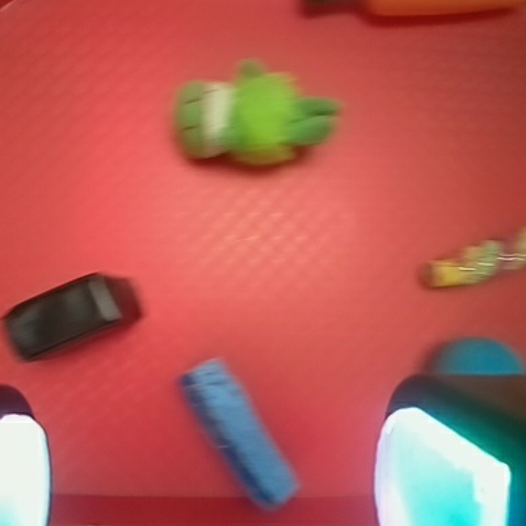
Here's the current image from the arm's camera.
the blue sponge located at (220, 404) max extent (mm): 69
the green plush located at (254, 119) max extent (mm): 73
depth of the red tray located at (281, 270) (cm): 23
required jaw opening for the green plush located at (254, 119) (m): 0.05
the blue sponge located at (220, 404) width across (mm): 22
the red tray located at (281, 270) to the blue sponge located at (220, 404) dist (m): 0.07
